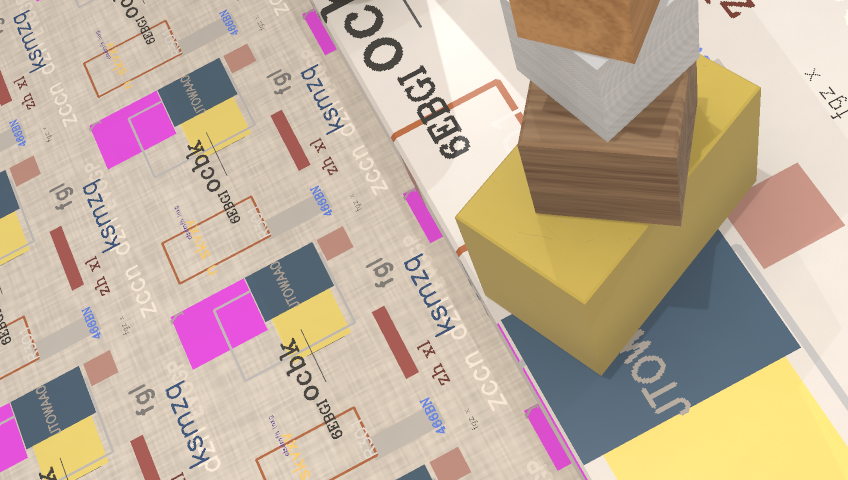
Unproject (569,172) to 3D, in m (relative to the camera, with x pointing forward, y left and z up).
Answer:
(0.440, -0.048, 0.022)

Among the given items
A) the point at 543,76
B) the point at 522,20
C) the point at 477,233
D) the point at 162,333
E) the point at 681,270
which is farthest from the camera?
the point at 162,333

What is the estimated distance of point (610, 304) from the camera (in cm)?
47.9

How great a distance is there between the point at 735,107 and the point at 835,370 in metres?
0.110

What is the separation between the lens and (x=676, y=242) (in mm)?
502

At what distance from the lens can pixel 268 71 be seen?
1.395 metres

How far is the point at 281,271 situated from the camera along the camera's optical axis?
1.287 meters

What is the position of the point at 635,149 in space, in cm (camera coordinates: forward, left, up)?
(42.0, -6.7, 2.9)

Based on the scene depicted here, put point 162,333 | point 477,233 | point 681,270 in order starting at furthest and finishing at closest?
point 162,333
point 681,270
point 477,233

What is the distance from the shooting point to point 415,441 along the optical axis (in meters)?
1.184

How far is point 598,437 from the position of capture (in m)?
0.510

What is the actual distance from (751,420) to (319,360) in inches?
30.34

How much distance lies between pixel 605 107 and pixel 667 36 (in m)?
0.028

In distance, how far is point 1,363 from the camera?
1.304 metres

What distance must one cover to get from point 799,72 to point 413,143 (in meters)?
0.167

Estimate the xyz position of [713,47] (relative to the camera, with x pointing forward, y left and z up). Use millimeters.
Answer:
(575, -125, 83)

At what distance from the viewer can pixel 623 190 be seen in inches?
17.48

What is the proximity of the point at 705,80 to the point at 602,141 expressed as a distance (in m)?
0.081

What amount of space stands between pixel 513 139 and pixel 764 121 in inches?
4.16

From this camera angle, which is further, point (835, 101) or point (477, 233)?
point (835, 101)

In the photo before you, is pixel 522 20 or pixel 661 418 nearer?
pixel 522 20

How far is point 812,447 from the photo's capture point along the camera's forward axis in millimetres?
492
